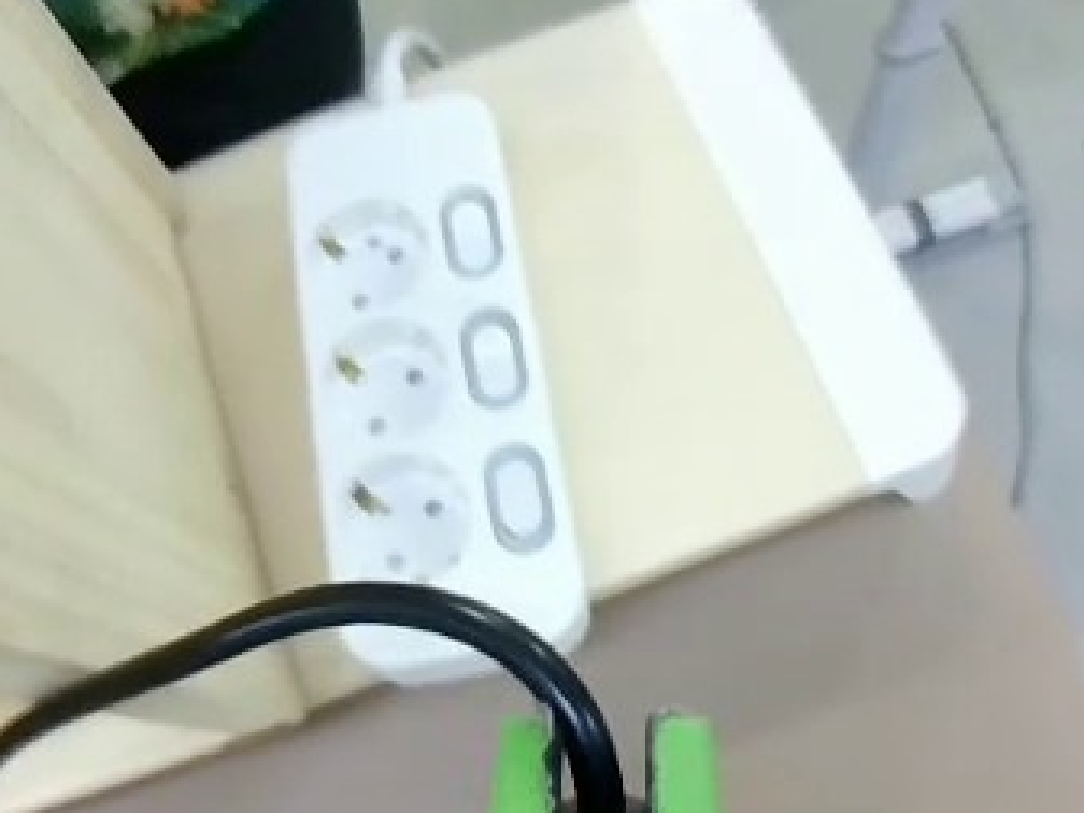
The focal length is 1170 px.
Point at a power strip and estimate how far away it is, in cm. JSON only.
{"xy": [433, 382], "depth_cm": 33.7}
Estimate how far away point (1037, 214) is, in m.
1.415
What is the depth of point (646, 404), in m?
0.370
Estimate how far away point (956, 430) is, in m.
0.357
